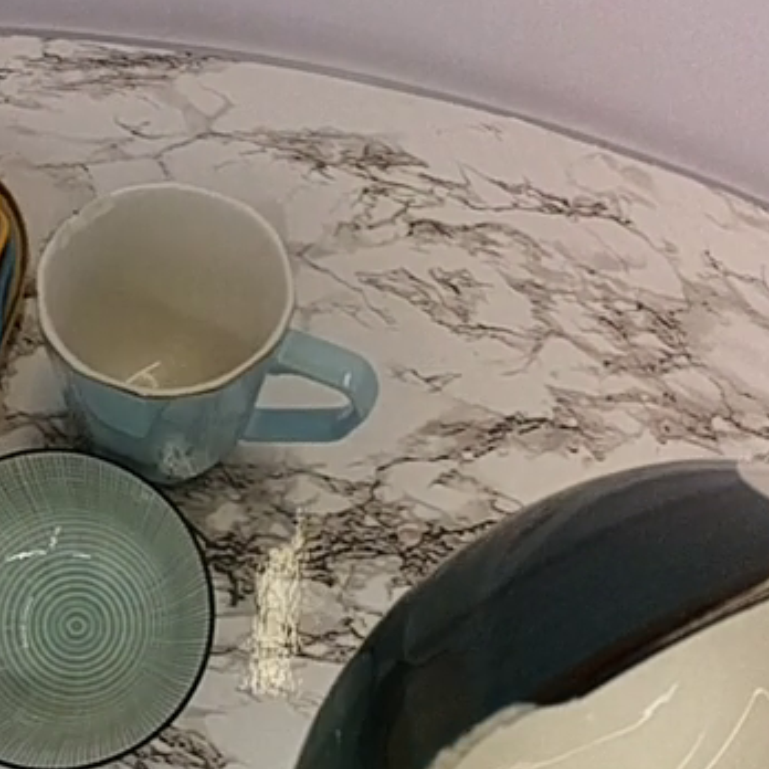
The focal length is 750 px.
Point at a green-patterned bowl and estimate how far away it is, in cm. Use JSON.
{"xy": [51, 586], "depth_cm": 28.1}
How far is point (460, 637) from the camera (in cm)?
6.9
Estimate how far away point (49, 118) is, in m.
0.39
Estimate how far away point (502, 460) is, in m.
0.35
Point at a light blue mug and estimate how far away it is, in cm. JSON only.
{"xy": [166, 281], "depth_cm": 25.5}
